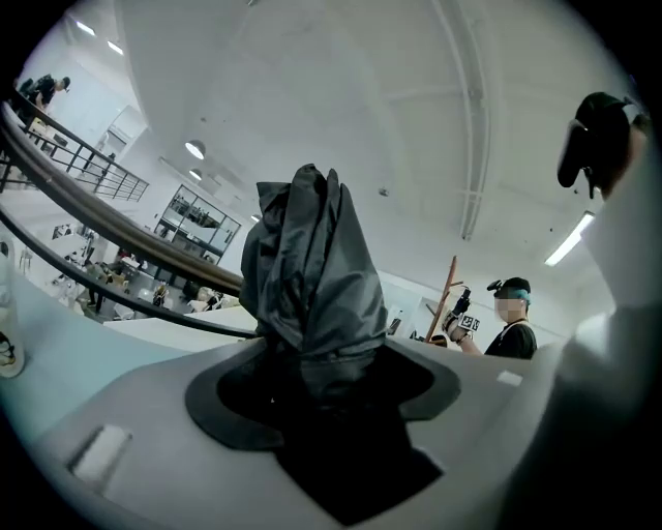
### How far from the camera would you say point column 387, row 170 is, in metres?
2.613 m

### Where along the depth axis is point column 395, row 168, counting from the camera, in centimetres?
247.2 cm

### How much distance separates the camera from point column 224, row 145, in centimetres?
365.0 cm

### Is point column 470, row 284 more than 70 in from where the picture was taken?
Yes

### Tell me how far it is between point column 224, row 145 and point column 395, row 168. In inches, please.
193.8 in

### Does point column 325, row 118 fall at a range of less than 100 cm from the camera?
No

